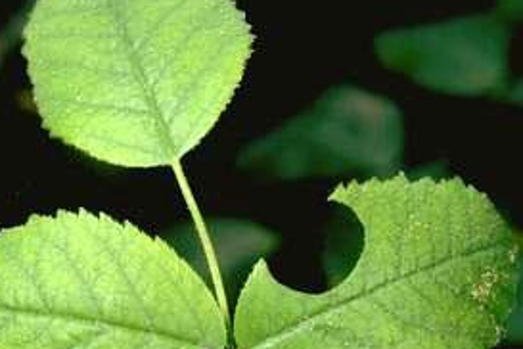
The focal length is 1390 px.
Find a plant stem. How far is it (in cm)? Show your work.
Location: (204, 240)
Opposite edges: (177, 160), (228, 330)
Size in pixels = sqrt((228 - 177)^2 + (330 - 160)^2) = 177 px
Actual size ≈ 2.3 cm
Depth = focal length * actual size / size in pixels = 1390 * 2.3 / 177 = 18.1 cm
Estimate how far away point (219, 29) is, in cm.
18.9
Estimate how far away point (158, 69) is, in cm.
18.9
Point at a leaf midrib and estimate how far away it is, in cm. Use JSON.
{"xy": [355, 298], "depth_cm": 17.9}
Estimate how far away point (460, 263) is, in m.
0.179
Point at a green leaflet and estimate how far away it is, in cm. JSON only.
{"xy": [79, 323], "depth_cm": 17.6}
